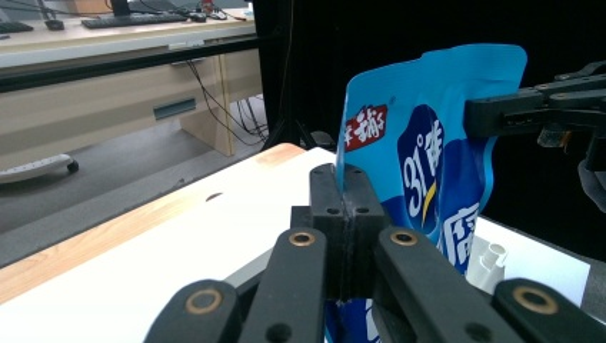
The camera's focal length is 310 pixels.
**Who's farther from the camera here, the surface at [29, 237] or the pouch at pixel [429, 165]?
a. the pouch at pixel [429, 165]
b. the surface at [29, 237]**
b. the surface at [29, 237]

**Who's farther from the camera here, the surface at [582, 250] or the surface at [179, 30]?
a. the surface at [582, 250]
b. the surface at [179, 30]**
b. the surface at [179, 30]

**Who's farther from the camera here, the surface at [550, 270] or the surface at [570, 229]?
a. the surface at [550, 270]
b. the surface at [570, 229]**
b. the surface at [570, 229]

